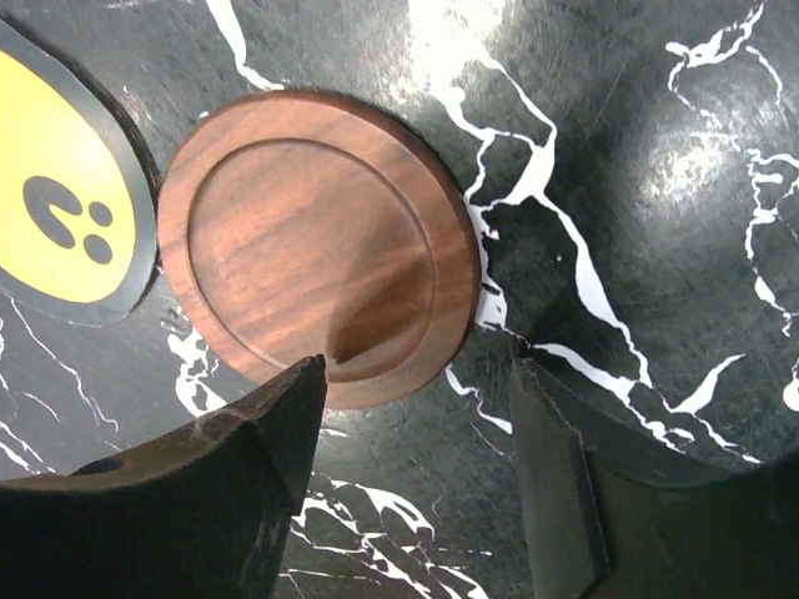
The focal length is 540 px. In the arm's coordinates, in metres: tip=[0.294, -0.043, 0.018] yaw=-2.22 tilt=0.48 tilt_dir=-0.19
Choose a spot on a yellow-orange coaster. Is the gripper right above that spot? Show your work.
Yellow-orange coaster: pixel (30, 184)
Where the gripper would land: (415, 363)
Error right in the picture ≈ -0.115 m
Error up in the picture ≈ 0.044 m
Picture right, in the arm's axes = (cos(yaw), sin(yaw)) = (cos(-2.22), sin(-2.22)) = (-0.605, -0.797)
Picture up, in the arm's axes = (-sin(yaw), cos(yaw)) = (0.797, -0.605)
Move = error right × picture right + error up × picture up = -0.115 × (-0.605, -0.797) + 0.044 × (0.797, -0.605) = (0.105, 0.065) m
New position = tip + move = (0.294, -0.043) + (0.105, 0.065) = (0.399, 0.022) m
Distance to move = √(0.105² + 0.065²) = 0.123 m
Lined up (within 0.02 m)? 0.123 ≥ 0.02, so no
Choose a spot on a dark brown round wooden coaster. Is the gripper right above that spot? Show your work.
Dark brown round wooden coaster: pixel (321, 261)
Where the gripper would land: (415, 363)
Error right in the picture ≈ -0.025 m
Error up in the picture ≈ 0.028 m
Picture right, in the arm's axes = (cos(yaw), sin(yaw)) = (cos(-2.22), sin(-2.22)) = (-0.605, -0.797)
Picture up, in the arm's axes = (-sin(yaw), cos(yaw)) = (0.797, -0.605)
Move = error right × picture right + error up × picture up = -0.025 × (-0.605, -0.797) + 0.028 × (0.797, -0.605) = (0.037, 0.003) m
New position = tip + move = (0.294, -0.043) + (0.037, 0.003) = (0.331, -0.040) m
Distance to move = √(0.037² + 0.003²) = 0.037 m
Lined up (within 0.02 m)? 0.037 ≥ 0.02, so no
